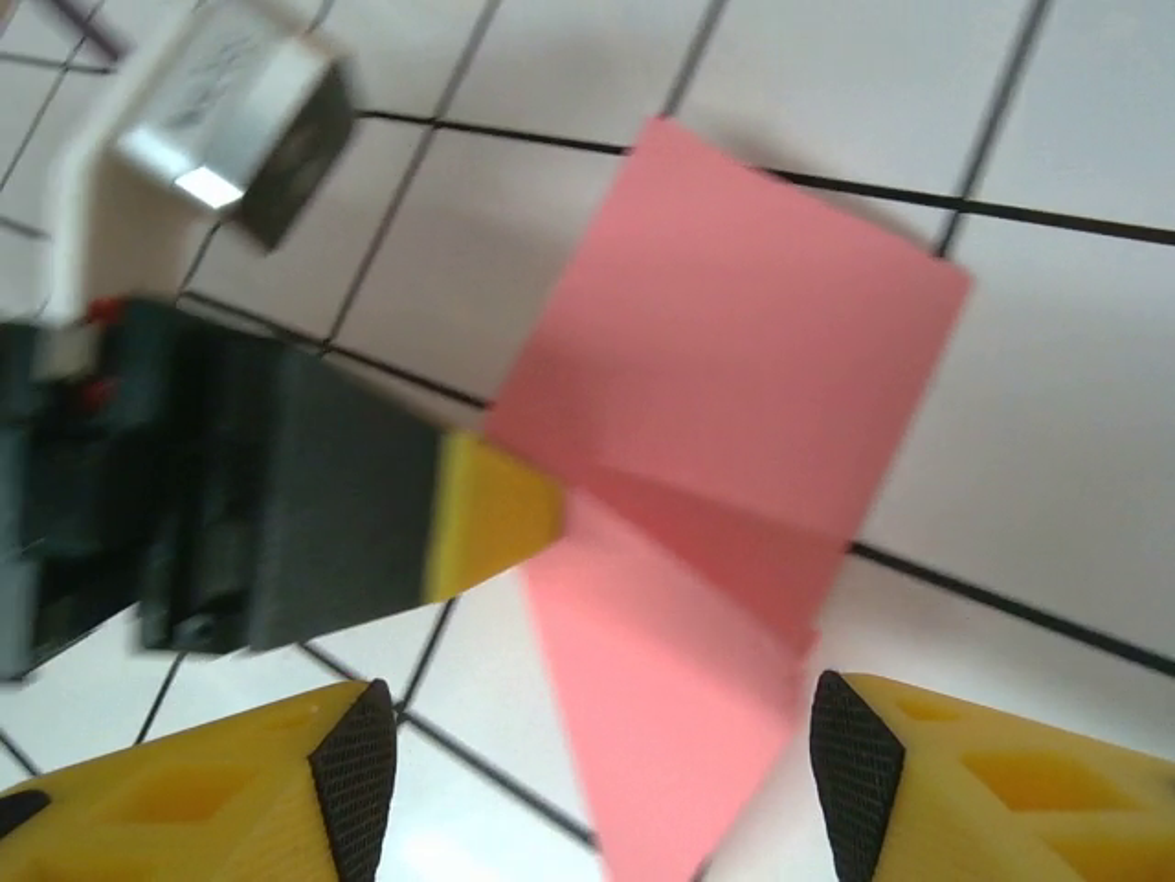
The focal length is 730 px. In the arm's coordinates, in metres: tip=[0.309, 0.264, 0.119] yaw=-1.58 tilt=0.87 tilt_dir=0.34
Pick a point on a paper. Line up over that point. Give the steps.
Paper: at (720, 375)
Going straight down, the gripper lands at: (758, 708)
Gap right in the image: about -0.002 m
Gap up in the image: about 0.093 m
Image right, in the arm's axes = (cos(yaw), sin(yaw)) = (cos(-1.58), sin(-1.58)) = (-0.009, -1.000)
Image up, in the arm's axes = (-sin(yaw), cos(yaw)) = (1.000, -0.009)
Move = gap right * image right + gap up * image up = -0.002 * (-0.009, -1.000) + 0.093 * (1.000, -0.009) = (0.093, 0.001) m
Goal = tip + move = (0.309, 0.264) + (0.093, 0.001) = (0.402, 0.265) m
Length of the move = sqrt(0.093^2 + 0.001^2) = 0.093 m
Lined up already (within 0.02 m)? 0.093 >= 0.02, so no
